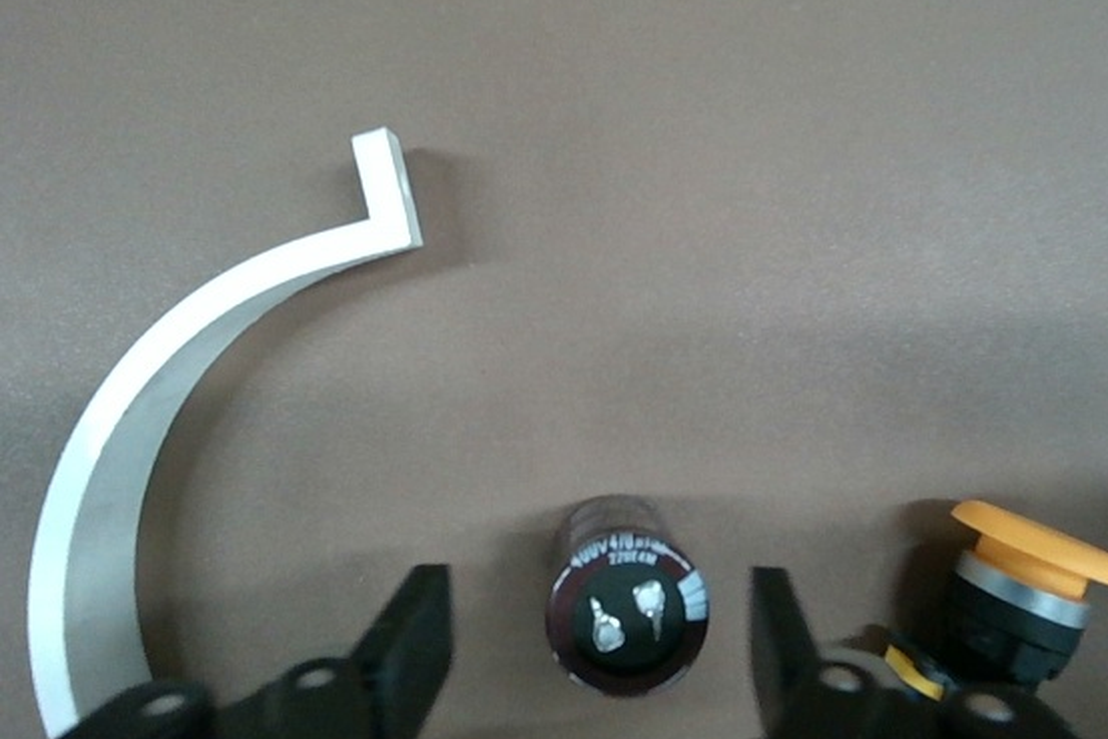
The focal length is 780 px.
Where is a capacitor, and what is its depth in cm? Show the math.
Location: (626, 617)
Edges: (553, 585), (708, 609)
Size in the image = sqrt((708 - 553)^2 + (609 - 585)^2) = 157 px
Physical size ≈ 2.8 cm
Distance = focal length * physical size / size in the image = 780 * 2.8 / 157 = 13.9 cm
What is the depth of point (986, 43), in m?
0.195
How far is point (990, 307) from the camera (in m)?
0.193
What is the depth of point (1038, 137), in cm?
19.5
